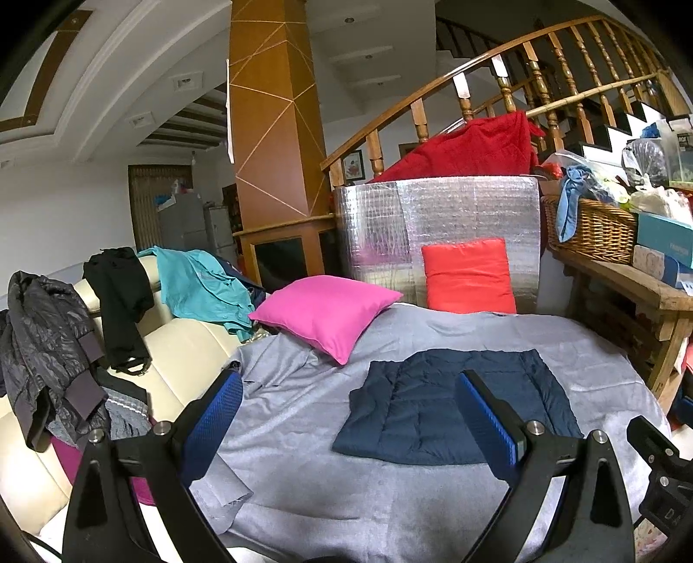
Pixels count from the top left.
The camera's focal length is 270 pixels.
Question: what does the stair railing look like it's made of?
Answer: wood, by the look of it

Question: Let me know whether the silver foil panel located at 433,224 is farther from the camera than 3000mm. Yes or no?
Answer: No

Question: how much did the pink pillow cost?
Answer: can't tell from the photo

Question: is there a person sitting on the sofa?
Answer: no, nobody is sitting there.

Question: Estimate depth: the pink pillow located at 324,312.
Answer: 793mm

Question: Depth comparison between the grey cloth located at 303,415 and the cream sofa located at 181,346: which is farther?
Answer: The cream sofa

